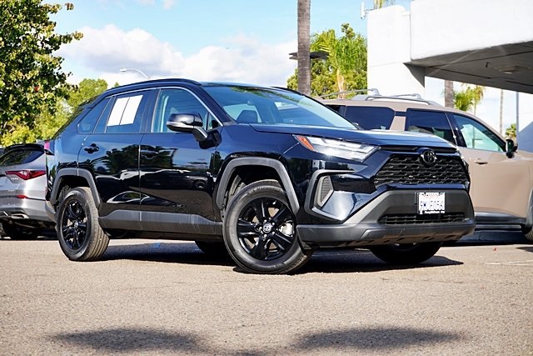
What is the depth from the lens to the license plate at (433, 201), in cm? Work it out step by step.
Opposite edges: (417, 203), (445, 203)
Physical span parallel to the image plane: about 20.5 cm
Span in the image = 445 - 417 = 28 px
Focal length: about 900 px
Distance from the camera = focal length * physical span / span in the image = 900 * 20.5 / 28 = 658.9 cm
